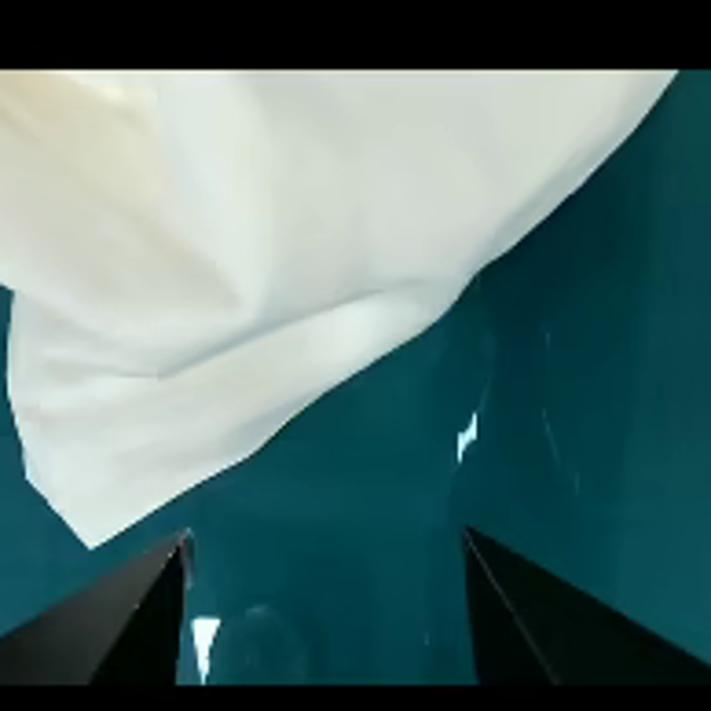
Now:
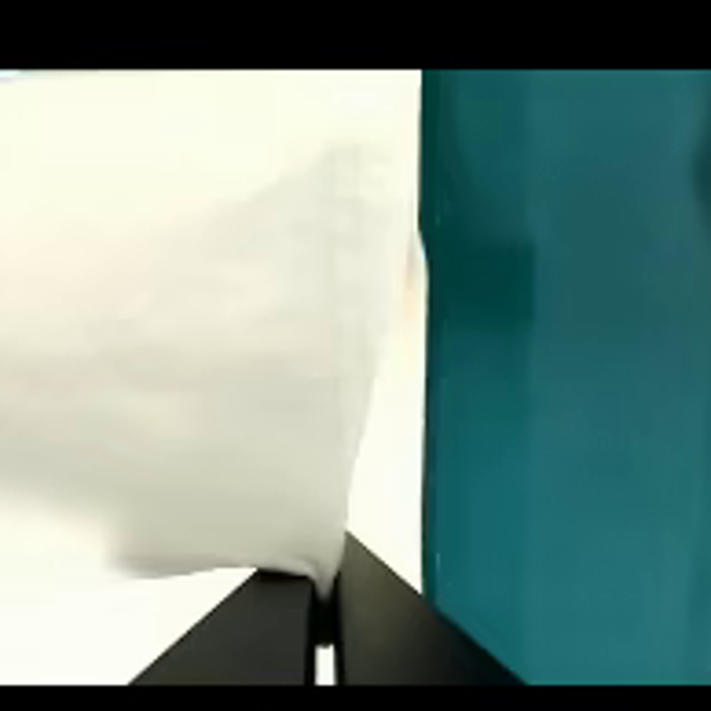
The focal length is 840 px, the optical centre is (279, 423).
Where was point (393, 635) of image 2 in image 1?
on the gripper
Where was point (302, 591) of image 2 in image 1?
on the gripper
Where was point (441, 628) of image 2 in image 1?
on the gripper
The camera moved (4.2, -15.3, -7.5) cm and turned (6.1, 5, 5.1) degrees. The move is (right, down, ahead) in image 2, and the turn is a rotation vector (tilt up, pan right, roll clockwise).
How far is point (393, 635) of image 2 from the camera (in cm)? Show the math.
In image 1: it moves with the camera, so can't triangulate
Depth ≈ 11.8 cm
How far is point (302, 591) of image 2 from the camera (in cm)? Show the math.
In image 1: it moves with the camera, so can't triangulate
Depth ≈ 13.7 cm
